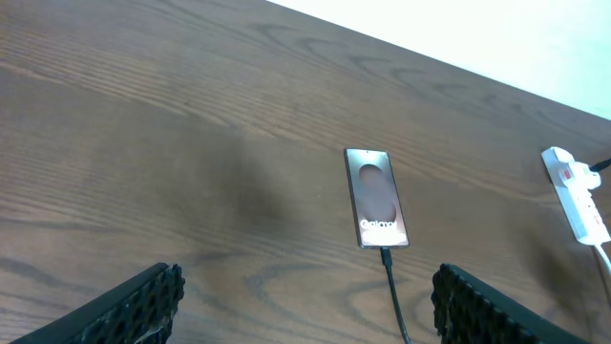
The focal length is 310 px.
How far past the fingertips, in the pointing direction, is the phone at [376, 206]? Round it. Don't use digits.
thirty-two centimetres

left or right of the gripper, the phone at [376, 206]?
right

